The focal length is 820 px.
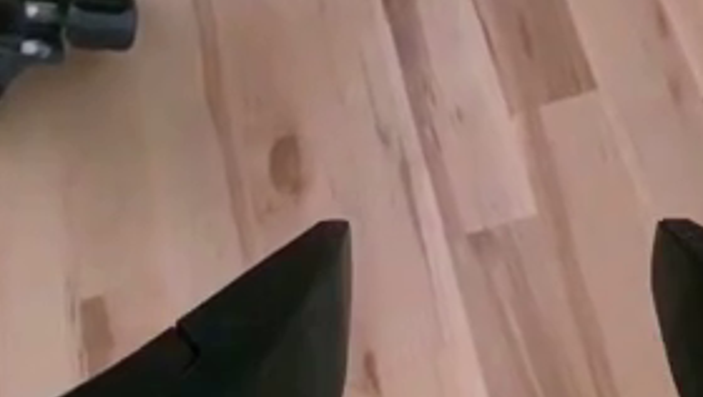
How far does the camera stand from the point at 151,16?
44.1cm

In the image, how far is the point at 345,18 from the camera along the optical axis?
41.3cm

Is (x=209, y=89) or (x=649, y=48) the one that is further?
(x=209, y=89)

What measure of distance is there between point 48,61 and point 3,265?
0.337ft

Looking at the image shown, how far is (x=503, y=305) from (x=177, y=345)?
29.8 cm

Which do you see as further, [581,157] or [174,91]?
[174,91]

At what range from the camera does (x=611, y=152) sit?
0.363 meters

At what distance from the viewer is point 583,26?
381mm

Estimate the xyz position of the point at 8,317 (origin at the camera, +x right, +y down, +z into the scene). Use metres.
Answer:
(-0.163, 0.056, 0.414)

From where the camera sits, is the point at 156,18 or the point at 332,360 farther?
the point at 156,18

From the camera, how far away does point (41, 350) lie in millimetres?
406

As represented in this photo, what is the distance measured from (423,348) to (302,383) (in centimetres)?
28.5

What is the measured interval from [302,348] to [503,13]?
33.7 cm

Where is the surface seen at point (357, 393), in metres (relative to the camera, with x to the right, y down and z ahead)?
(0.004, 0.083, 0.364)

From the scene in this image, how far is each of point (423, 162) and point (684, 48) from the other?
135mm

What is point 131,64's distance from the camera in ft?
1.431

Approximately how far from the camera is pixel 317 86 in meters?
0.407

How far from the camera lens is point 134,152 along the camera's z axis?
0.422m

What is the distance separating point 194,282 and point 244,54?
0.385 feet

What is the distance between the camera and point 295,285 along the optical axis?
8.6cm

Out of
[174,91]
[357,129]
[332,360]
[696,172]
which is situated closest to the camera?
[332,360]

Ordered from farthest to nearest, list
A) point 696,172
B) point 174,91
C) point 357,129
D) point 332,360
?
point 174,91 > point 357,129 > point 696,172 > point 332,360

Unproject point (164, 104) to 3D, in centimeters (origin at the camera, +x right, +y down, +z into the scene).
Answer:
(-9.5, -4.9, 42.5)
